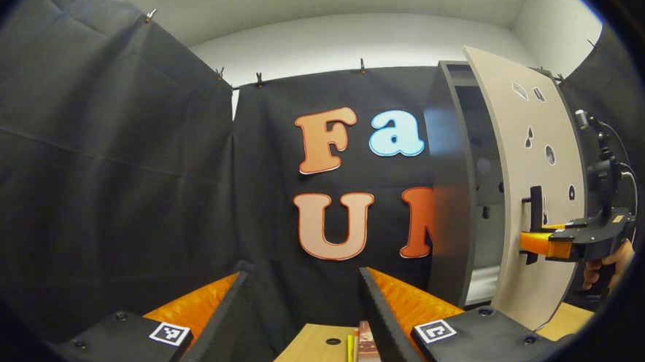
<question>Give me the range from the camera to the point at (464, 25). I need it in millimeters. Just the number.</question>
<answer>1454</answer>
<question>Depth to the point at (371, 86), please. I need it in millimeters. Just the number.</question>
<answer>974</answer>
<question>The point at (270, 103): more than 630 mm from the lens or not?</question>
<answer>yes</answer>
